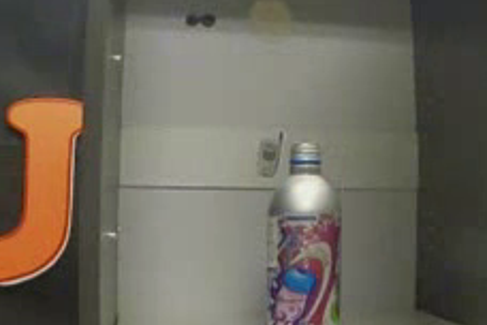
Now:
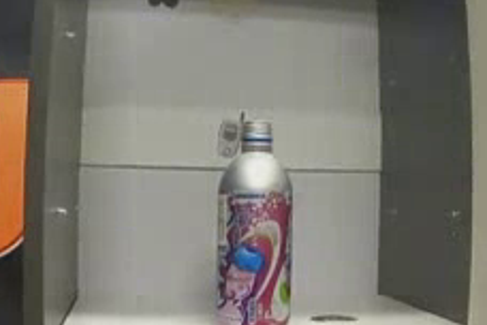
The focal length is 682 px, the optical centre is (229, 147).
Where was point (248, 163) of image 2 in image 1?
[299, 185]
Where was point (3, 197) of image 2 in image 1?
[36, 217]
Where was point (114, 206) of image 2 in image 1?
[155, 226]
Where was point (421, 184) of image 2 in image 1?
[464, 202]
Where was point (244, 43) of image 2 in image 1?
[283, 62]
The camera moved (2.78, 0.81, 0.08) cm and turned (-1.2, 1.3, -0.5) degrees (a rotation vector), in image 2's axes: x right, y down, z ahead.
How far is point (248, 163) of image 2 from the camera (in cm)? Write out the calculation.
Match in image 1: (299, 185)
Lens distortion: too large to triangulate
Depth by eye ≈ 54.0 cm
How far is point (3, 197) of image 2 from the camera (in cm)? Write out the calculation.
Match in image 1: (36, 217)
Lens distortion: too large to triangulate
Depth by eye ≈ 86.0 cm
